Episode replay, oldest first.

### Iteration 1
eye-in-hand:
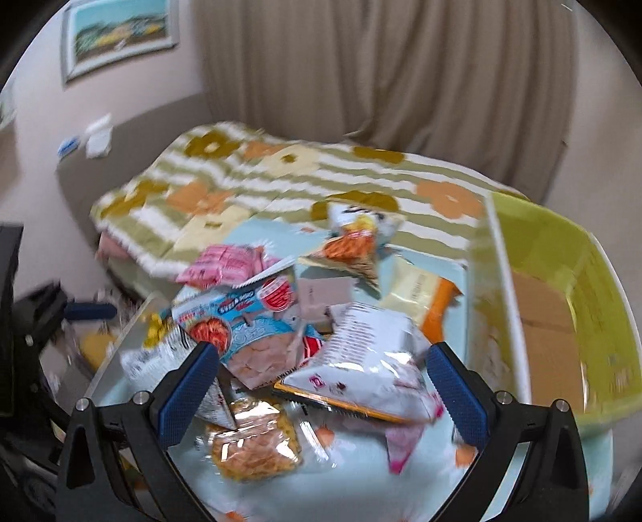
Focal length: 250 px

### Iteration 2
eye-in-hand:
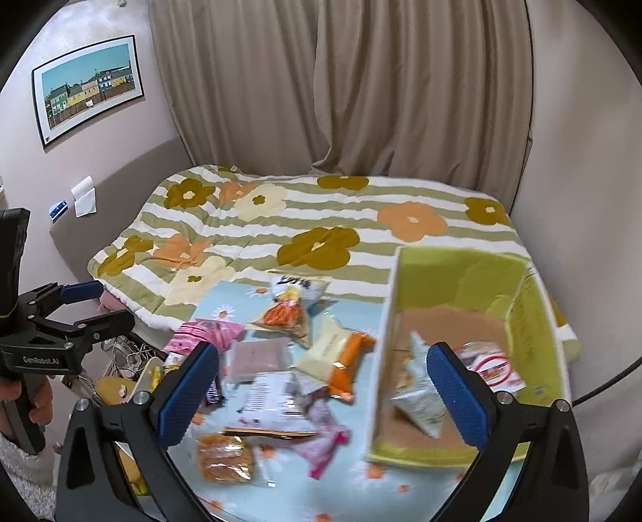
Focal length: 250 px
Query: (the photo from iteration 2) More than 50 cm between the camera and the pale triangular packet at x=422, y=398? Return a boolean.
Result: false
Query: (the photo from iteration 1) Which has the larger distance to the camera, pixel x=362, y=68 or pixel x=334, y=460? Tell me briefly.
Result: It would be pixel x=362, y=68.
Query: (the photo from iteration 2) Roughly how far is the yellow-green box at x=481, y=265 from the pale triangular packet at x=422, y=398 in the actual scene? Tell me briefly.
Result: They're about 24.7 cm apart.
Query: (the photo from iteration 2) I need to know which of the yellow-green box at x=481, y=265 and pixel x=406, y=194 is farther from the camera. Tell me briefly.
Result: It would be pixel x=406, y=194.
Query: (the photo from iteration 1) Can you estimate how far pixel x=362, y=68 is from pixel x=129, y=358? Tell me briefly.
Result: My estimate is 132.7 cm.
